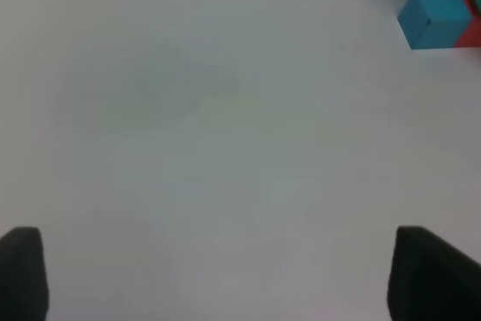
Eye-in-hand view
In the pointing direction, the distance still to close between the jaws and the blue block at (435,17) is 0.29 m.
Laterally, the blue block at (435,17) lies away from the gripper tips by 0.17 m to the right.
